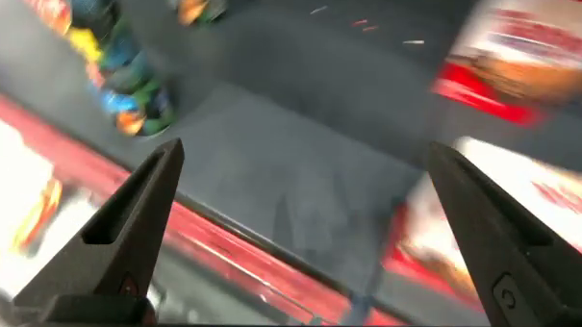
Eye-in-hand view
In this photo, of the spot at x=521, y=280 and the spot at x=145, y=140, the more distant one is the spot at x=145, y=140.
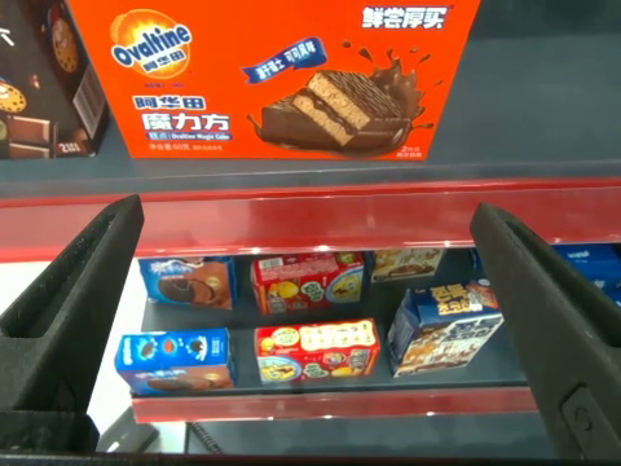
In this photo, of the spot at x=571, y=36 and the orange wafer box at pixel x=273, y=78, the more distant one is the spot at x=571, y=36.
